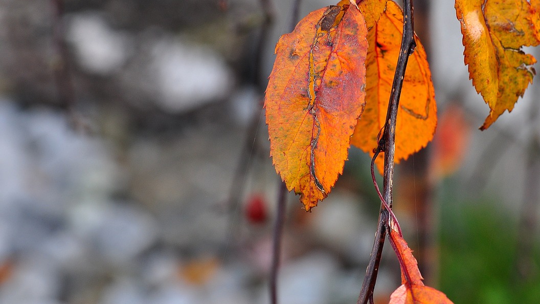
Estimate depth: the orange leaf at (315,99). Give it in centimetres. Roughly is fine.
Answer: It's about 22 cm away.
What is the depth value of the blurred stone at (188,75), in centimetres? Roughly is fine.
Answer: 80 cm.
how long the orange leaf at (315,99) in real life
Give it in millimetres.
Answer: Roughly 51 mm.
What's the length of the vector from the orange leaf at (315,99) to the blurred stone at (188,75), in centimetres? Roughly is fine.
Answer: Roughly 59 cm in a straight line.
